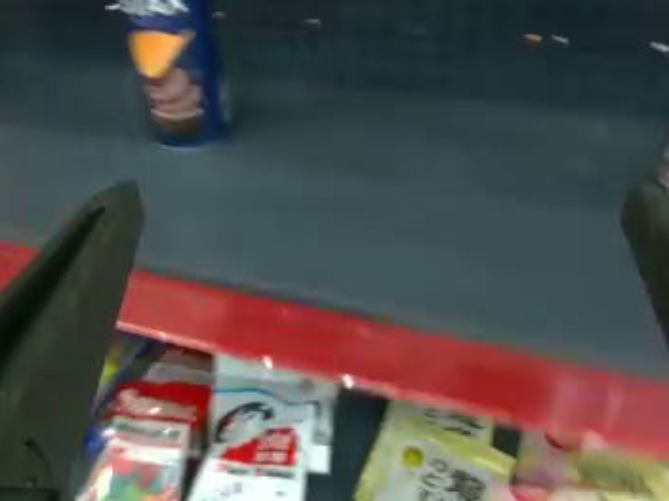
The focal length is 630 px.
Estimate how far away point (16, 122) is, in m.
0.582
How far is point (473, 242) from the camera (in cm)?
40.7
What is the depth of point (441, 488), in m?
0.694
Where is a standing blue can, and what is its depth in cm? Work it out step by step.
Pixel: (162, 14)
Edges: (126, 16), (209, 2)
Size in the image = √((209 - 126)² + (16 - 2)²) = 84 px
Actual size ≈ 6.0 cm
Depth = focal length × actual size / size in the image = 630 × 6.0 / 84 = 45.0 cm
